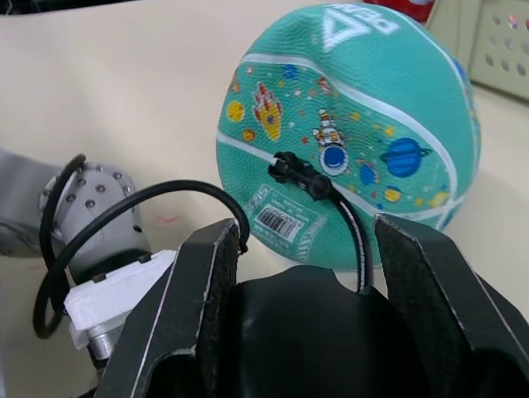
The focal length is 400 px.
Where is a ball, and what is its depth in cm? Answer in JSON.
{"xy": [347, 86], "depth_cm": 21.7}
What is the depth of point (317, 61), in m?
0.228
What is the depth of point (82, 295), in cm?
19.4
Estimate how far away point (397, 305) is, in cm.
8.5
